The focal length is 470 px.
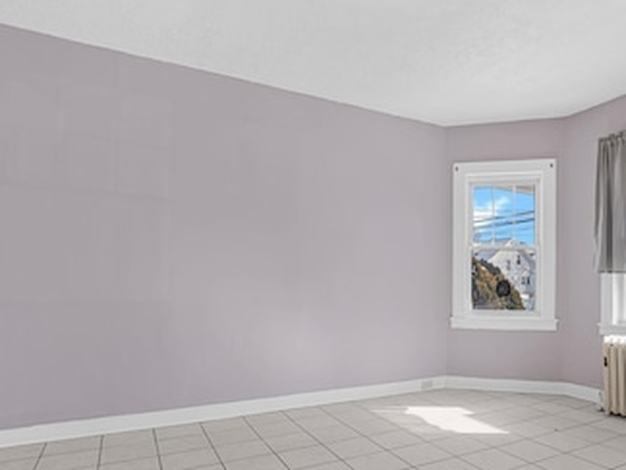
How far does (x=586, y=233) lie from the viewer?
411cm

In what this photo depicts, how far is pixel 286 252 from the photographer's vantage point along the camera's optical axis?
429 centimetres

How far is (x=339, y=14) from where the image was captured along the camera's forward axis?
10.3 ft

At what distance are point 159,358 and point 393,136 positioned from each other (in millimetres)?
2940

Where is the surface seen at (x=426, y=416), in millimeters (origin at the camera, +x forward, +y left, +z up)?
(3685, -963, -1527)

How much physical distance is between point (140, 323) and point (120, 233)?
2.26 feet

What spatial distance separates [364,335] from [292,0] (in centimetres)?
283

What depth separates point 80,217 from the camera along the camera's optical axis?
3.76 meters

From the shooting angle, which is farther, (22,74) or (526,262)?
(526,262)

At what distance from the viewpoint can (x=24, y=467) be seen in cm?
307

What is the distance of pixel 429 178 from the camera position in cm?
487

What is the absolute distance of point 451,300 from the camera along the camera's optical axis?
474 cm

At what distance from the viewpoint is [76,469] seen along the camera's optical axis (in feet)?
9.80

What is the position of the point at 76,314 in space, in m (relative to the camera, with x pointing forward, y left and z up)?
(3.67, 1.61, -0.60)

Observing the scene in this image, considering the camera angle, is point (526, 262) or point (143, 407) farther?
point (526, 262)

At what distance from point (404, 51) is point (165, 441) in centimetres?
326

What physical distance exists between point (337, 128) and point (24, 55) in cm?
232

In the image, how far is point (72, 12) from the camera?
11.4ft

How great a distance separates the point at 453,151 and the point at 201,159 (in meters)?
2.52

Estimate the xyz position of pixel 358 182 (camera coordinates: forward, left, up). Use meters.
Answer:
(4.62, -0.49, 0.48)

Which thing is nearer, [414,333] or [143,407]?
[143,407]
